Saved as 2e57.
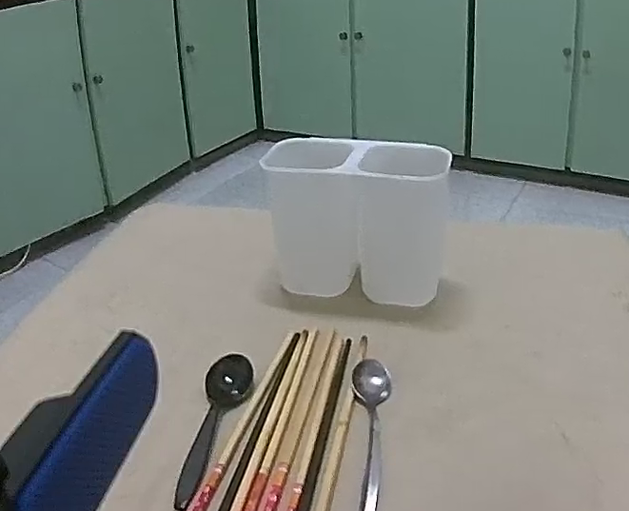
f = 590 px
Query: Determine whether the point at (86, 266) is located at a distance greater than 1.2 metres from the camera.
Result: no
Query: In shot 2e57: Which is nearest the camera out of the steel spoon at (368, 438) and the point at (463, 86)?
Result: steel spoon at (368, 438)
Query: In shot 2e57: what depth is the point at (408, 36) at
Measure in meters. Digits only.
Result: 1.94
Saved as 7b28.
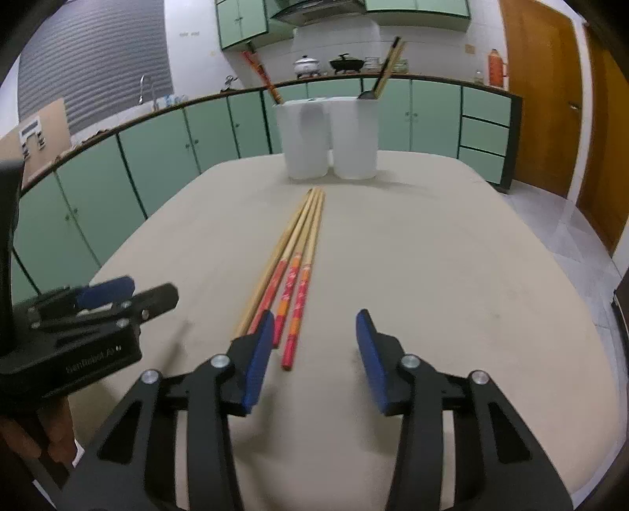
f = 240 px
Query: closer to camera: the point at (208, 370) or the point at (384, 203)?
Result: point at (208, 370)
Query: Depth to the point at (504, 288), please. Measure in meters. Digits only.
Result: 0.16
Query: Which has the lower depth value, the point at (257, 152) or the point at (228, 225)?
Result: point at (228, 225)
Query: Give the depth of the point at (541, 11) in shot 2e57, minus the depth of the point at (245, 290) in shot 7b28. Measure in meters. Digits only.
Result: 1.44
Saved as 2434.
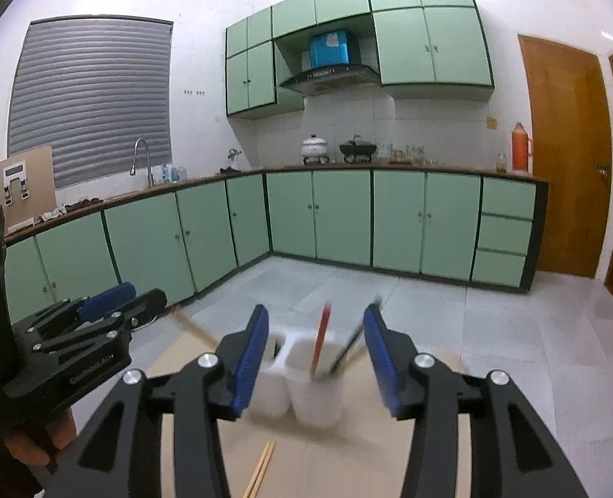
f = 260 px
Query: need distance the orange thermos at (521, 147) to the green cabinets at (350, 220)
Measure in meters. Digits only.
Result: 1.33
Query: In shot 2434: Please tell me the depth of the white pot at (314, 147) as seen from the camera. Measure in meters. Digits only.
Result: 2.04
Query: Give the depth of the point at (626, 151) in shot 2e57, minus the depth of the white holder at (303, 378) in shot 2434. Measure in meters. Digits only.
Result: 1.42
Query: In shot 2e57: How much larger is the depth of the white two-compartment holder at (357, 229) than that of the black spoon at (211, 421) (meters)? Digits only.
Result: 0.10
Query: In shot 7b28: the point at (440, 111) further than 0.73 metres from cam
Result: yes
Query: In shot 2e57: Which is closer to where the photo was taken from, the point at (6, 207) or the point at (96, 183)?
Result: point at (6, 207)
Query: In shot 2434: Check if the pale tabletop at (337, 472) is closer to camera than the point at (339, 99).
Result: yes
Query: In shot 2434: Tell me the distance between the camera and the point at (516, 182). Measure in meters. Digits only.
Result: 1.14
